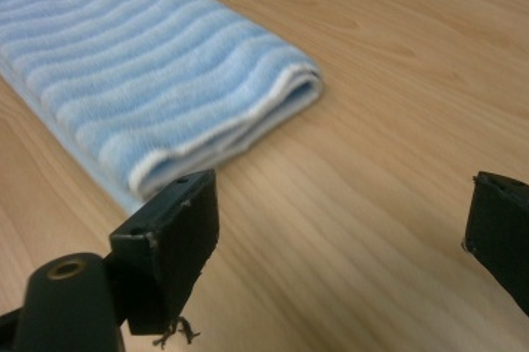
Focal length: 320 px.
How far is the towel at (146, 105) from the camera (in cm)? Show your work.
Actual size ≈ 15.5 cm
Edge pixels: (27, 105), (308, 105)
Apparent size = 308 - 27 = 281 px
Distance from the camera = focal length * actual size / apparent size = 320 * 15.5 / 281 = 17.7 cm
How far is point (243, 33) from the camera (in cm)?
18.5
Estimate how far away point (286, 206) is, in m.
0.152
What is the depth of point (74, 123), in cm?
14.4
